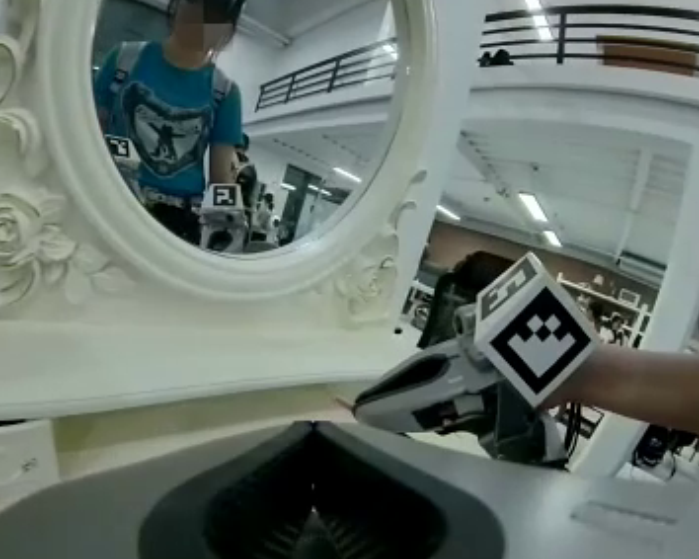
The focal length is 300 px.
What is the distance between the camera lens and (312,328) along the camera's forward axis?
0.47 metres

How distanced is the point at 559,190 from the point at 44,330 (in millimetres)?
4834

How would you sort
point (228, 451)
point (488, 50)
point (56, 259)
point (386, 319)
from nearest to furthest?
1. point (228, 451)
2. point (56, 259)
3. point (386, 319)
4. point (488, 50)

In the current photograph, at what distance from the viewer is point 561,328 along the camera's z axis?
0.566ft

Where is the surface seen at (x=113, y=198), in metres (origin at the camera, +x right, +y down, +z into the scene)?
(-0.220, -0.078, 0.224)

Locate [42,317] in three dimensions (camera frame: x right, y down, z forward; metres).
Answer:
(-0.306, 0.038, 0.206)

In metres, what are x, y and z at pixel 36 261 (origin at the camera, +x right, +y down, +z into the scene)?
(-0.292, -0.018, 0.191)

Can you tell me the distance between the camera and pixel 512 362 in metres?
0.18

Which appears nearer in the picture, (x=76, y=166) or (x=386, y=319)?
(x=76, y=166)

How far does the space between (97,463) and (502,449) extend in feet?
1.16

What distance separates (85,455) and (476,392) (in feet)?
1.15

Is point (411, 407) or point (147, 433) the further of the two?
point (147, 433)

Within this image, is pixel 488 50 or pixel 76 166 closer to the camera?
pixel 76 166

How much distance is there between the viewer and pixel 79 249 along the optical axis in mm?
222

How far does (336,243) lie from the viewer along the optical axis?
456mm

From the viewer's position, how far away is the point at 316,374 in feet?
1.15

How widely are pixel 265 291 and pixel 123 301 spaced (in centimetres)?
17.6

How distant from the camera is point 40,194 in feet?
0.59

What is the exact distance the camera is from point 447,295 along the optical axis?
136.4 centimetres

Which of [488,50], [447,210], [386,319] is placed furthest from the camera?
[447,210]

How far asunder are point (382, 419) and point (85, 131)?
365 mm

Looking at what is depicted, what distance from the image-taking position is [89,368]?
0.647 feet
